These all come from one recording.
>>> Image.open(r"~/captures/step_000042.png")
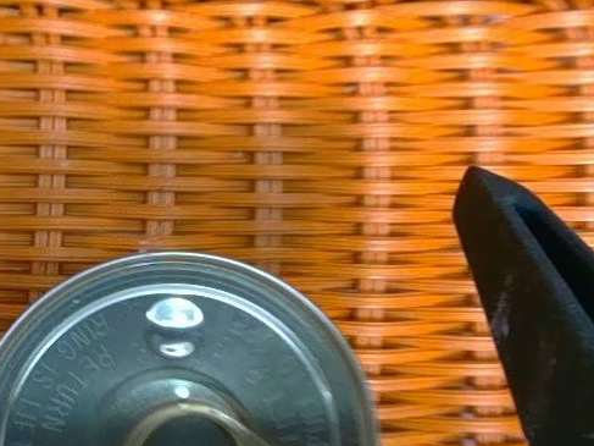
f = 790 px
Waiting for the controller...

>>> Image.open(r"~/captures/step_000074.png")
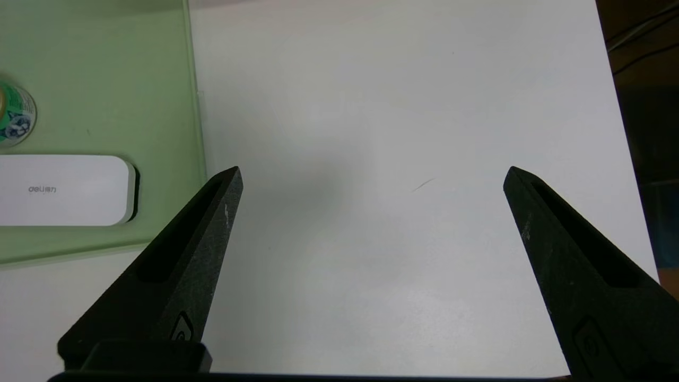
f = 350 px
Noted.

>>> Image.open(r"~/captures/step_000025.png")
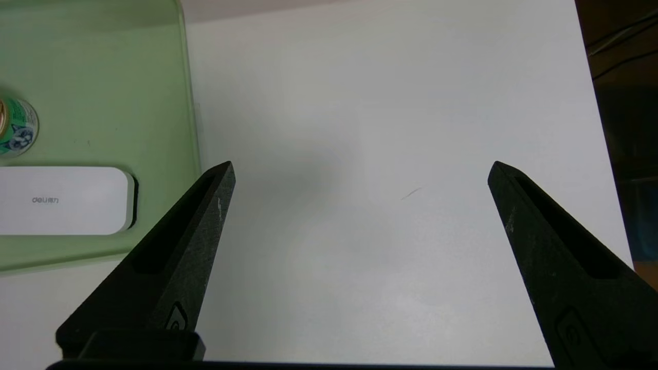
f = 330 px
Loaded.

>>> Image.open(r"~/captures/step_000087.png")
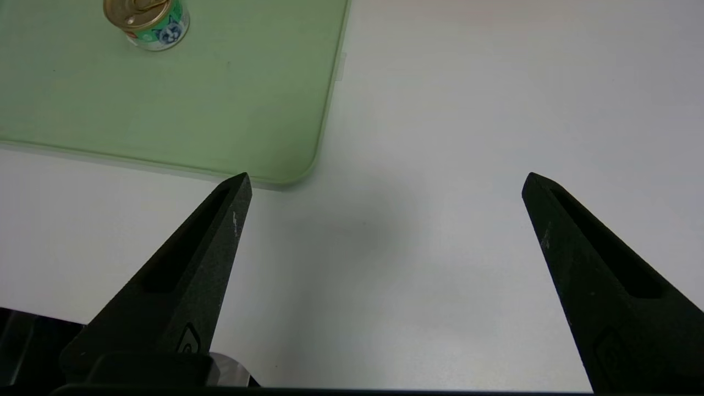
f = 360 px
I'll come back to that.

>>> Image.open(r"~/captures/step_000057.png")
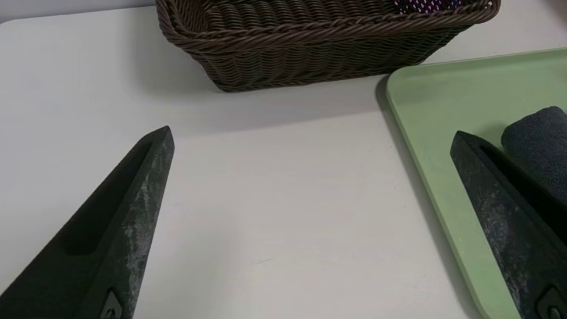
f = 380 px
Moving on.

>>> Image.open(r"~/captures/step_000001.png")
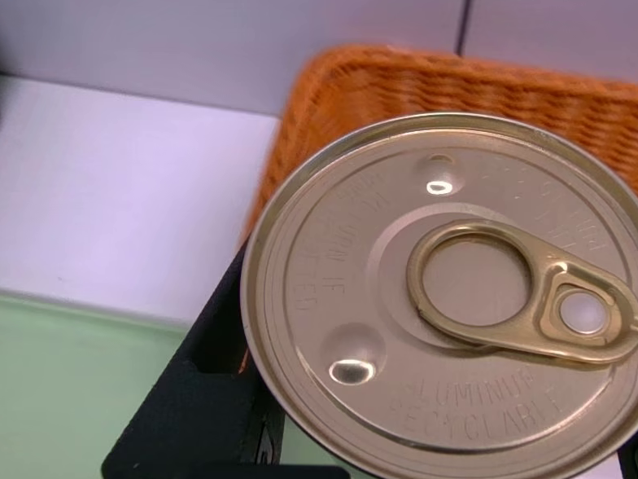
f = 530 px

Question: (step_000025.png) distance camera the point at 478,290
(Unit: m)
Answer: 0.319 metres

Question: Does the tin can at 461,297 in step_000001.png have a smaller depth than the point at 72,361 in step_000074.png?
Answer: no

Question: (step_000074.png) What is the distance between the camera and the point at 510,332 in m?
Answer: 0.311 metres

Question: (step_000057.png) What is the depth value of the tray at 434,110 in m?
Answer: 0.378 metres

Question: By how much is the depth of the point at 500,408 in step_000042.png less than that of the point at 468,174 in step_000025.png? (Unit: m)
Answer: 0.145 metres

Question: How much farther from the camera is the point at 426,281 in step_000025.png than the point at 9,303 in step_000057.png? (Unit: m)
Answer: 0.256 metres

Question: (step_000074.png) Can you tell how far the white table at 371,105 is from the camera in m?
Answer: 0.335 metres

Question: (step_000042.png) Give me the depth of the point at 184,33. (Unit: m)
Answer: 0.170 metres

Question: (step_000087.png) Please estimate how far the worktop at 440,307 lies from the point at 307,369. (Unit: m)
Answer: 0.116 metres

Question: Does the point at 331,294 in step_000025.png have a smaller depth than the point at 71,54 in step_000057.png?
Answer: yes

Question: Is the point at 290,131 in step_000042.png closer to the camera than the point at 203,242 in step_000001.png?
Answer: yes

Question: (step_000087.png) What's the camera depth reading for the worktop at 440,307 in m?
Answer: 0.283 metres

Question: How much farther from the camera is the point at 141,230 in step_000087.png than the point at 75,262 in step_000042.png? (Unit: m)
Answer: 0.151 metres

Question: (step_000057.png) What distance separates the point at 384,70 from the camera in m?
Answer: 0.400 metres

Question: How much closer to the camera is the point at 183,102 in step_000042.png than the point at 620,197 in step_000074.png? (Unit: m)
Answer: 0.157 metres

